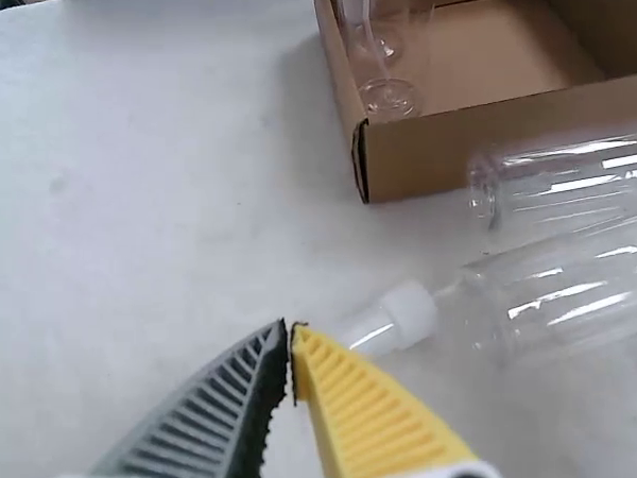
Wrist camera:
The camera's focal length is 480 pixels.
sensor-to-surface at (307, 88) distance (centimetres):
34.1
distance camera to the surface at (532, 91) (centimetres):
32.3
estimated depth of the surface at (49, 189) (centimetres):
32.1
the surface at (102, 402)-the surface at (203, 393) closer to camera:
surface at (203, 393)
